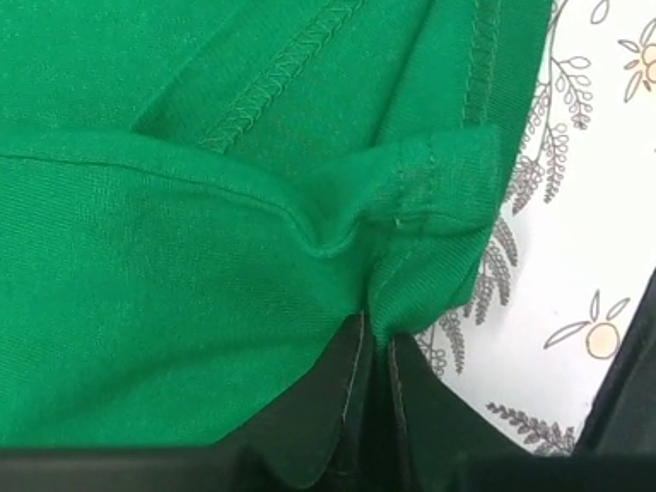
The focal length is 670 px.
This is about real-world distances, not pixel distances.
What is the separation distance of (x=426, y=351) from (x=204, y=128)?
2.82 inches

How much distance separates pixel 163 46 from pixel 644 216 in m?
0.117

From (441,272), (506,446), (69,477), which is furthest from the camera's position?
(441,272)

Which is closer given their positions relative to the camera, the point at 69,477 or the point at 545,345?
the point at 69,477

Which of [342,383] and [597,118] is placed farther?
[597,118]

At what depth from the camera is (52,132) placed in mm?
157

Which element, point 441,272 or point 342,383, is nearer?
point 342,383

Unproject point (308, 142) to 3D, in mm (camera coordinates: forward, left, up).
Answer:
(153, 4, 23)

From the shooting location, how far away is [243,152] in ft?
0.506

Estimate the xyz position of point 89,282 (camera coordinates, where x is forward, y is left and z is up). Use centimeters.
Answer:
(15.5, 5.3, -0.8)

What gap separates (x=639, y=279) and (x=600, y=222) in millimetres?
16

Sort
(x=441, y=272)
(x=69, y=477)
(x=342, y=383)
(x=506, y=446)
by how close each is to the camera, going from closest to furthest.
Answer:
(x=69, y=477) < (x=506, y=446) < (x=342, y=383) < (x=441, y=272)

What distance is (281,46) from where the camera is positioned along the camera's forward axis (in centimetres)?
15.0

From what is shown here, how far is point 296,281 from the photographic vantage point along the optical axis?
152 mm

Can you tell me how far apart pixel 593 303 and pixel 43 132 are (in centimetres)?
13.2

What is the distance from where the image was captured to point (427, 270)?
14.5 centimetres

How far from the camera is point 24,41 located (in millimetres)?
157

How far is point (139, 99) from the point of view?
156mm

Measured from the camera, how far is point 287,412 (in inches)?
3.64

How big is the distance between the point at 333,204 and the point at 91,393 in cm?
7.1

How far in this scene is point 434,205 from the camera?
14.0cm

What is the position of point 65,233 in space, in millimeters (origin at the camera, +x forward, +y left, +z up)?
(154, 58, 3)

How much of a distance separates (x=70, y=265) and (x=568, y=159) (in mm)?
115
